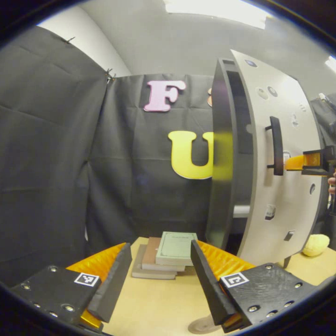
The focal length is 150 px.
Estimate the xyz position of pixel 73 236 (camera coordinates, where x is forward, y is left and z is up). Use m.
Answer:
(0.690, 0.573, -0.482)

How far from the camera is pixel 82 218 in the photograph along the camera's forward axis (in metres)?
0.800

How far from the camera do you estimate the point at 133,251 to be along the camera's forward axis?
66.7 centimetres

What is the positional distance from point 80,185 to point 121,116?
1.996ft

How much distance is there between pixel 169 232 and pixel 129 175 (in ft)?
1.487

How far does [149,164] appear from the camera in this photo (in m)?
0.898

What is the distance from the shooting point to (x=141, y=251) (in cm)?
62.1

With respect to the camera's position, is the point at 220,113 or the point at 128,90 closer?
the point at 220,113

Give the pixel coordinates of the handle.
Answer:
[275, 145]

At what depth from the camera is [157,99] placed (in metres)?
0.991

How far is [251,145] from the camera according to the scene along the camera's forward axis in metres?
0.688

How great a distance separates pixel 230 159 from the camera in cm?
42.6

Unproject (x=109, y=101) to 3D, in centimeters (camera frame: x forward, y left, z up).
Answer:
(99.2, 44.7, 59.7)

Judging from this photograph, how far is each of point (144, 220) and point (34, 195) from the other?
2.135 feet

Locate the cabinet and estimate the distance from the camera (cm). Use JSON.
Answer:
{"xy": [220, 159], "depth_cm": 55.6}

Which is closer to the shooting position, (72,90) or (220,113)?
(220,113)

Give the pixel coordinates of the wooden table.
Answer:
[152,303]

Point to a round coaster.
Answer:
[200, 325]

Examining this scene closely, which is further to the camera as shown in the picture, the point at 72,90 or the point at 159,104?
the point at 159,104

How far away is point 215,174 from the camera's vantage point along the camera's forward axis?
64.3 centimetres

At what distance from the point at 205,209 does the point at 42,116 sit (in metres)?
1.068
